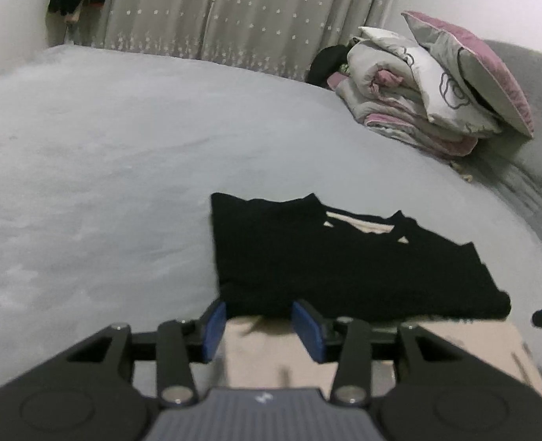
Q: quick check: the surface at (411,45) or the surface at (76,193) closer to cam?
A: The surface at (76,193).
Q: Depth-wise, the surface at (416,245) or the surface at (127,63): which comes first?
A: The surface at (416,245).
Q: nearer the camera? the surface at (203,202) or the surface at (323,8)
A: The surface at (203,202).
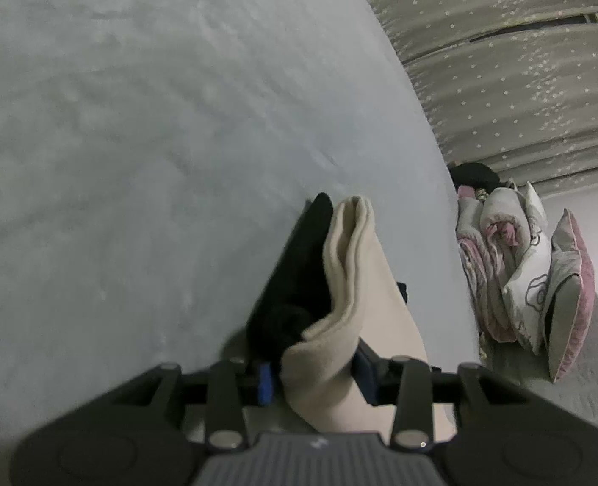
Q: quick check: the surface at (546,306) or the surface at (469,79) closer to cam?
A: The surface at (546,306).
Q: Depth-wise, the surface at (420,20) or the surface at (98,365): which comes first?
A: The surface at (98,365).
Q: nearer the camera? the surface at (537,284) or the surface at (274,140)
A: The surface at (274,140).
